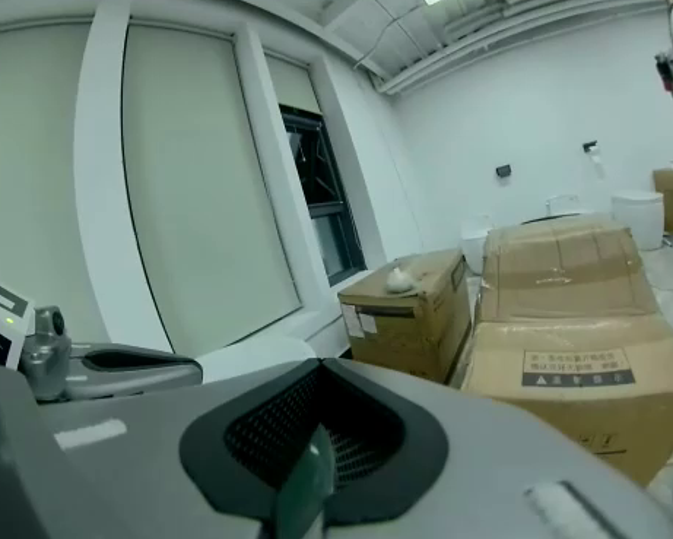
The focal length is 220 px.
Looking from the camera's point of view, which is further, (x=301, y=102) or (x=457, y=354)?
(x=301, y=102)

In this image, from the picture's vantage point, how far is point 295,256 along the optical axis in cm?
126.6

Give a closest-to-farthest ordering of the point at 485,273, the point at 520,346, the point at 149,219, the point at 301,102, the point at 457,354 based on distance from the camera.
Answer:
the point at 520,346
the point at 485,273
the point at 149,219
the point at 457,354
the point at 301,102

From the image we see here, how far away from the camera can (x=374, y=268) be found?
1867 mm

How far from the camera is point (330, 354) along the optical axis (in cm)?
126.2

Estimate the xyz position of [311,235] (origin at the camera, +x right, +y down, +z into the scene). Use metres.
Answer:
(-0.141, -0.190, 1.228)

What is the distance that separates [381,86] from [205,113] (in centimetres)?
215.3

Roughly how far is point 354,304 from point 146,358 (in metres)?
0.881

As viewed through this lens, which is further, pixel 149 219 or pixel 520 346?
pixel 149 219

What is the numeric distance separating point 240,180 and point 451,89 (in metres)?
2.656

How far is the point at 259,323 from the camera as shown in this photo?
45.23 inches

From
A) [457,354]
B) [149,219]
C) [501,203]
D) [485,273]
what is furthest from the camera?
[501,203]

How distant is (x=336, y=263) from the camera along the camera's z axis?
1.955 metres

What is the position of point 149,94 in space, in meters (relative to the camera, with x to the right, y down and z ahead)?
(-0.971, -0.896, 0.710)

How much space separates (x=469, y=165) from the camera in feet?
7.154

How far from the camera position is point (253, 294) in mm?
1138

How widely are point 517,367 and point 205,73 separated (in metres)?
1.928

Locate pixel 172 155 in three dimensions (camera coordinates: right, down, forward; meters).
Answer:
(-0.810, -0.554, 0.844)

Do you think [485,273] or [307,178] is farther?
[307,178]

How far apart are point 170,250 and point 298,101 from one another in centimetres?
152.6

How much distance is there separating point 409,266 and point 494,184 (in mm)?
1889

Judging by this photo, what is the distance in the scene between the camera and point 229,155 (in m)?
1.069

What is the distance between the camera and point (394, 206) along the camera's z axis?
6.506 ft
